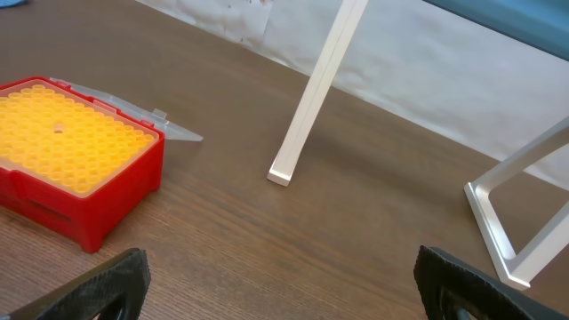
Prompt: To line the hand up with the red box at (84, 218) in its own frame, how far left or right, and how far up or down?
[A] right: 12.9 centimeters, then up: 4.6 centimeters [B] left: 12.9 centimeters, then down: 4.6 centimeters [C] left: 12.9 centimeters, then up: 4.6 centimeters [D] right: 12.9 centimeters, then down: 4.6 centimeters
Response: B

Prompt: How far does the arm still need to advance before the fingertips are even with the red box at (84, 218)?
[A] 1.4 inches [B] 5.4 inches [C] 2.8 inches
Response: C

